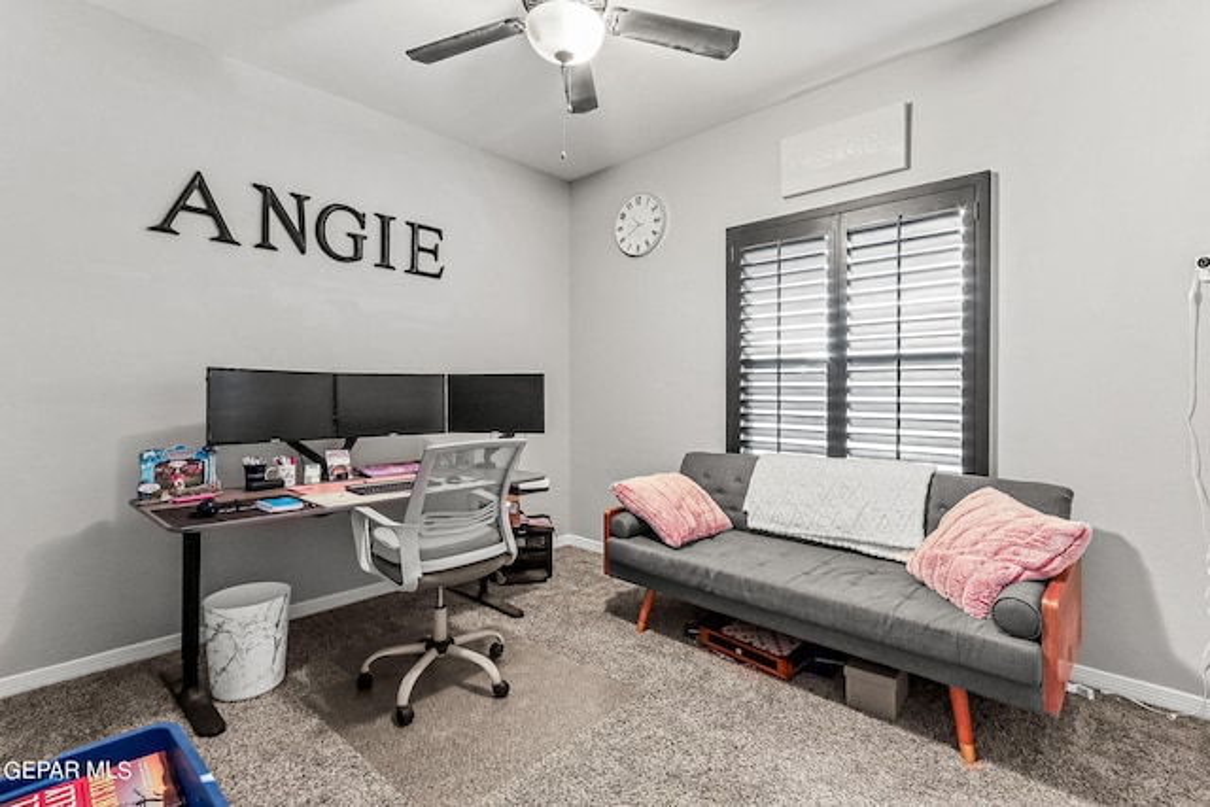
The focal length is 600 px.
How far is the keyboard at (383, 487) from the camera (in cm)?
288.7
